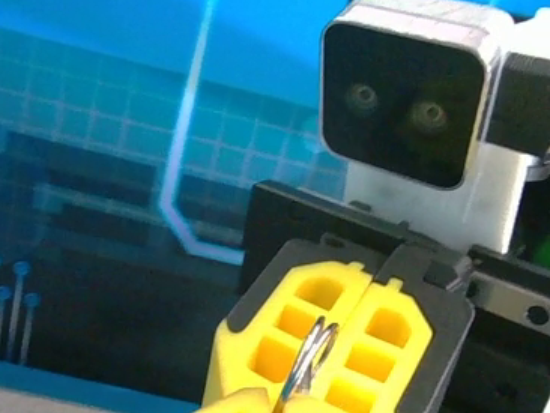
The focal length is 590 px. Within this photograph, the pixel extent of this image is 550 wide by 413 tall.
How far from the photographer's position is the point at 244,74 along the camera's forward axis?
2.115ft

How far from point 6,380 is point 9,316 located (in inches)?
3.14

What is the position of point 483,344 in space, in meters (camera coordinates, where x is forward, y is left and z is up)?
(0.168, -0.060, -0.040)

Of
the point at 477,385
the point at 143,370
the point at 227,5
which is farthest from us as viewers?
the point at 143,370

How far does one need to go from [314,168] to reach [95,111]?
0.841ft

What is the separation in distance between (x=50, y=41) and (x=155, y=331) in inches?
14.38

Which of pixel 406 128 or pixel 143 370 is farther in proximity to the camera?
pixel 143 370

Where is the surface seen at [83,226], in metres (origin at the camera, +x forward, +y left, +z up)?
(0.694, 0.228, -0.023)

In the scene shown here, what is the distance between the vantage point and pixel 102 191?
0.682m

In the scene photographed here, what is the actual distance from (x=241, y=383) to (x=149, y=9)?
568 mm

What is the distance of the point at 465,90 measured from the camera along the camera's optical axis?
134 millimetres

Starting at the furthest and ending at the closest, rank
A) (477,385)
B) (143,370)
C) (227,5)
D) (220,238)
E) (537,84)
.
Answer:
(143,370) → (220,238) → (227,5) → (477,385) → (537,84)

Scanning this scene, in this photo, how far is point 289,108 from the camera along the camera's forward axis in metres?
0.657

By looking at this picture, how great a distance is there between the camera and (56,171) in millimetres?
674

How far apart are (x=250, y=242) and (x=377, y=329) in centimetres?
5.9

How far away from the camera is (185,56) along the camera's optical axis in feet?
2.092

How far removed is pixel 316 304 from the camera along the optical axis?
153 millimetres

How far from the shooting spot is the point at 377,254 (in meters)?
0.163

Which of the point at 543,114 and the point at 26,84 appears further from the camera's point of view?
the point at 26,84

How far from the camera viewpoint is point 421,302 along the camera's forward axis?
14.4 centimetres

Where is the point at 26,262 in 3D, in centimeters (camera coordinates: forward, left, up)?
(70.7, 30.3, -6.8)

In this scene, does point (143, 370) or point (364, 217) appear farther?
point (143, 370)

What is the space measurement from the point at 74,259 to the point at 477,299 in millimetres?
619
